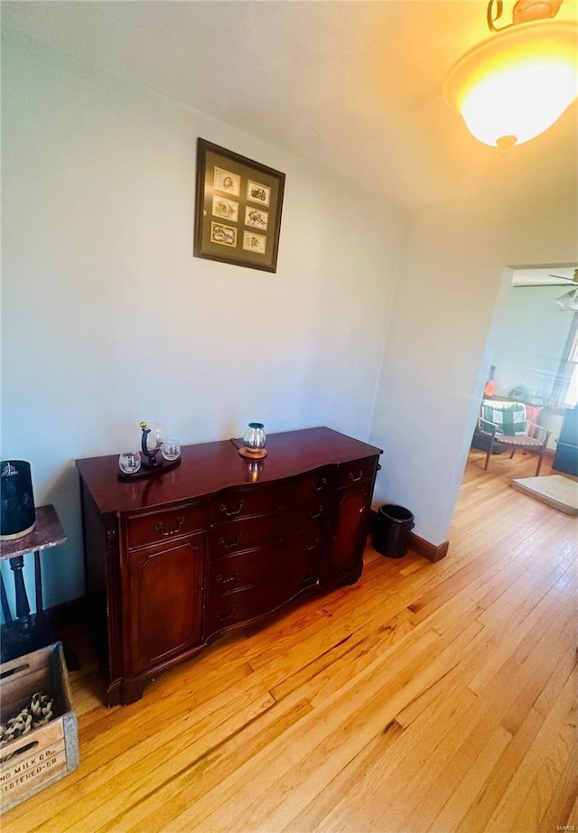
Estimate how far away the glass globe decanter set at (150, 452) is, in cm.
145.8
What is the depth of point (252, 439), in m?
1.70
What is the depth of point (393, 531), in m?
2.43
